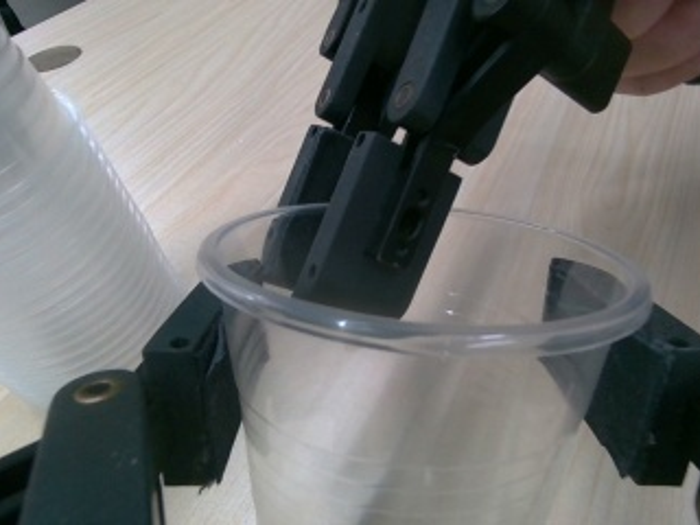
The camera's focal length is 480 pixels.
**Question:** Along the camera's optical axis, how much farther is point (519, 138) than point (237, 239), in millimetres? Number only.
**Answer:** 178

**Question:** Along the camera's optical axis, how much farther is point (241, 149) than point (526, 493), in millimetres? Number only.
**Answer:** 213

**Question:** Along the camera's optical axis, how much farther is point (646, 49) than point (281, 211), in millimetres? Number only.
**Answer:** 34

